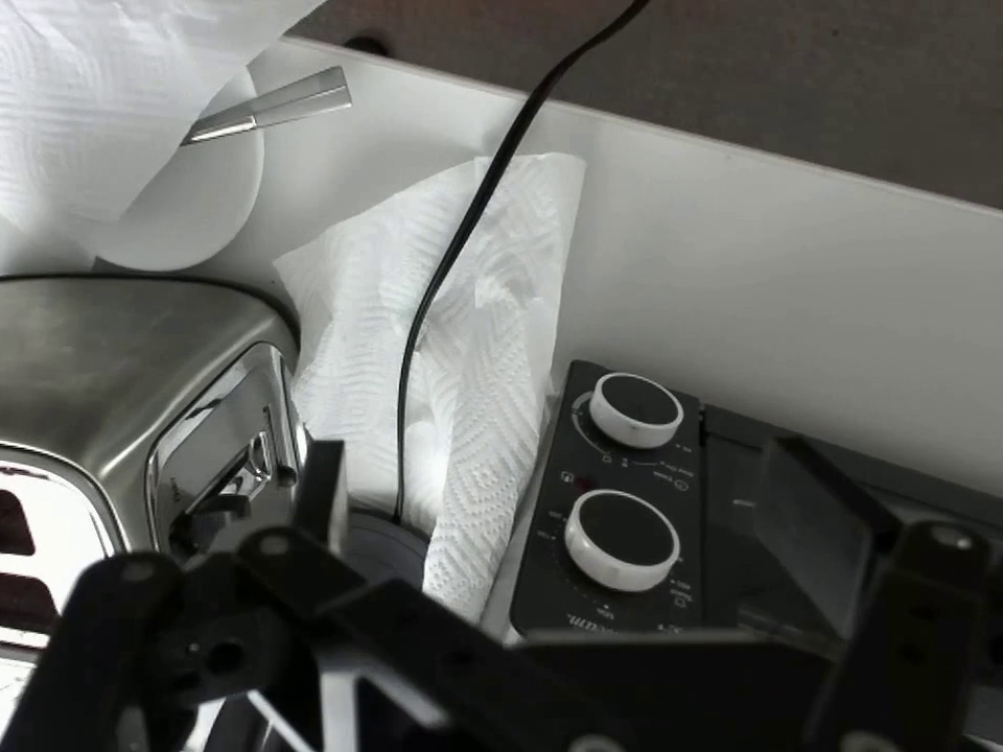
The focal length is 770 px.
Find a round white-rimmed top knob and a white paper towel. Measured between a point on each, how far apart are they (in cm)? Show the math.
Round white-rimmed top knob: at (623, 541), depth ≈ 28.6 cm
White paper towel: at (357, 275), depth ≈ 41.4 cm
Difference in the image plane ≈ 15.9 cm
Depth difference = 41.4 - 28.6 = 12.8 cm
Straight-line distance = √(difference in the image plane² + depth difference²) = √(15.9² + 12.8²) = 20.4 cm
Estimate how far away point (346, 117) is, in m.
0.413
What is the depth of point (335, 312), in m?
0.419
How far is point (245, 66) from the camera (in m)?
0.407
